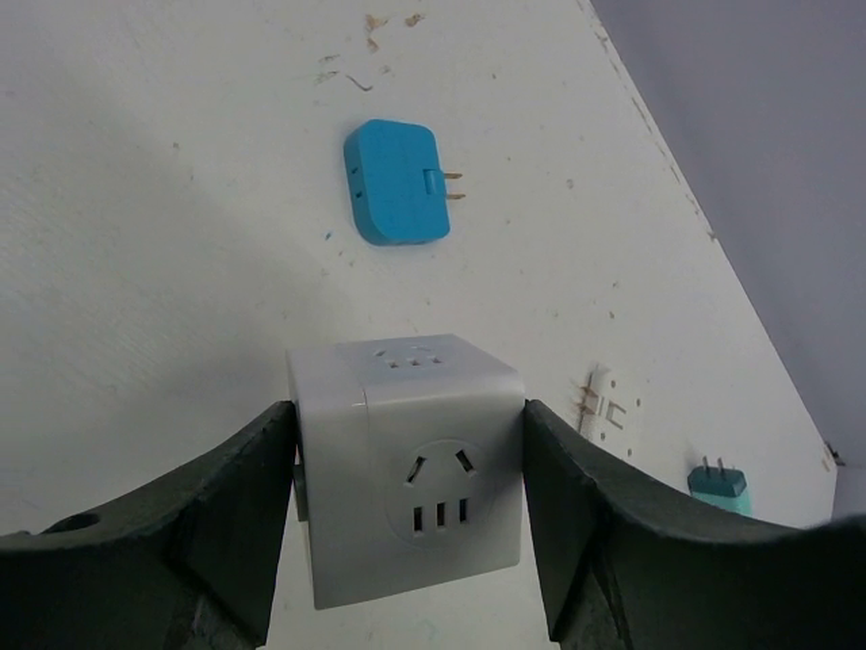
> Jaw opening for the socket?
About 0.056 m.
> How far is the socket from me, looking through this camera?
The camera is 0.129 m from the socket.
